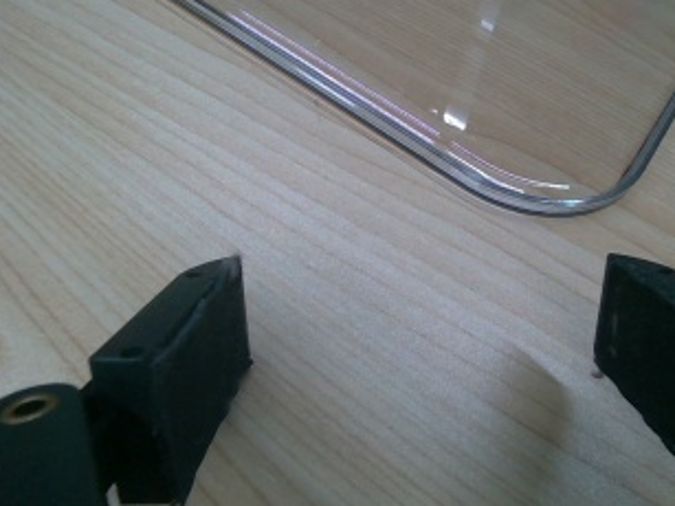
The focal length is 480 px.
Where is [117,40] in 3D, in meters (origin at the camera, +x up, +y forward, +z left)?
(0.067, 0.155, 0.068)

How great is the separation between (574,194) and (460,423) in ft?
0.26

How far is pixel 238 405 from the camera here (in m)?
0.10

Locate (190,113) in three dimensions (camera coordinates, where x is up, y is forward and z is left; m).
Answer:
(0.040, 0.142, 0.042)

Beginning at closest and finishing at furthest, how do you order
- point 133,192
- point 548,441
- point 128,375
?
point 128,375
point 548,441
point 133,192

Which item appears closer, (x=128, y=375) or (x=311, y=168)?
(x=128, y=375)

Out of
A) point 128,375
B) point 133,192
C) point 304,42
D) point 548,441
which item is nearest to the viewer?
point 128,375

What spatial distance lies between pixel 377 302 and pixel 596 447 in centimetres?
5.9

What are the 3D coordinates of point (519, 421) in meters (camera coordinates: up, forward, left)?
(-0.037, 0.103, -0.041)

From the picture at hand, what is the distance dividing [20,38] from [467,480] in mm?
175

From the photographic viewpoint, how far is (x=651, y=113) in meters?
0.16

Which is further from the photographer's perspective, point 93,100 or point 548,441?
point 93,100

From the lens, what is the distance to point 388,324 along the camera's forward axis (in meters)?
0.11

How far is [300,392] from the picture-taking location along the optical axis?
10.3cm

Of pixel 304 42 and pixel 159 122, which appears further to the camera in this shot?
pixel 304 42

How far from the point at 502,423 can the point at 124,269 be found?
3.65 inches

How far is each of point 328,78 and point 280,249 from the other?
0.217ft

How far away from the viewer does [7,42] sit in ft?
0.49

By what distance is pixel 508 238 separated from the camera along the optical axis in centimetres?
12.7

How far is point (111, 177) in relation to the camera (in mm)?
129

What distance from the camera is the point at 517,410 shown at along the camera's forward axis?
0.10 metres

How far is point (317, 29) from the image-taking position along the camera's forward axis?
0.17 m

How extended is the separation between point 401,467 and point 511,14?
17.3 cm
